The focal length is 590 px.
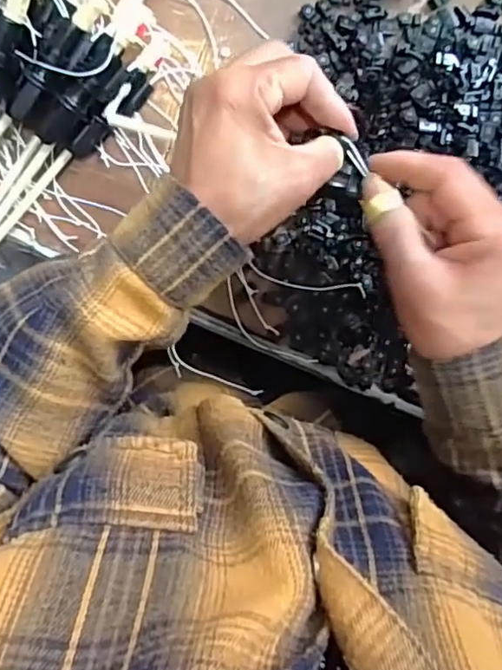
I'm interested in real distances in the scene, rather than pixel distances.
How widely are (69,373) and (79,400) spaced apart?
0.057 feet

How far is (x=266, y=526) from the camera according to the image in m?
0.21

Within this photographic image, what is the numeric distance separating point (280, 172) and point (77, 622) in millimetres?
191

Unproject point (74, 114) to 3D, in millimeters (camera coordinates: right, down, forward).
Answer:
(-106, -131, 343)

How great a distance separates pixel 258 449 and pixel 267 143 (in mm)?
139

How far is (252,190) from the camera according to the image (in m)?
0.26

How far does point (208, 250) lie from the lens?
0.851ft

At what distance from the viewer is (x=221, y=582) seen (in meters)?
0.20

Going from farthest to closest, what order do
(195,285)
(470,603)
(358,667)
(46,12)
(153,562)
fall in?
(46,12) > (195,285) > (470,603) > (153,562) > (358,667)

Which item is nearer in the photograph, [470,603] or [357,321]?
[470,603]

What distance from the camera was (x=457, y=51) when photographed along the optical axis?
1.166 feet

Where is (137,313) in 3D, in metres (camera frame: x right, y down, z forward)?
(-0.052, -0.010, 0.267)

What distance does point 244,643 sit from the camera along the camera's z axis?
0.17 meters

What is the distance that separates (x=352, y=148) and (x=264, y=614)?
216mm

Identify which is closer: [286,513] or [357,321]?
[286,513]

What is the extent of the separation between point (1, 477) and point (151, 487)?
0.315 feet

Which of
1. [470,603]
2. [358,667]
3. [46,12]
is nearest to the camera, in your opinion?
[358,667]

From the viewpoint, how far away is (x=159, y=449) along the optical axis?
0.808ft

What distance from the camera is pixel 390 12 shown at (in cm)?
36.4

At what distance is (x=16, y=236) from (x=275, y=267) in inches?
6.76

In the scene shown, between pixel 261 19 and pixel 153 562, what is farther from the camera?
pixel 261 19

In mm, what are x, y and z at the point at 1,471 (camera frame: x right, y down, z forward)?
(-118, 64, 276)

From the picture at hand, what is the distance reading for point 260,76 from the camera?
0.836 ft
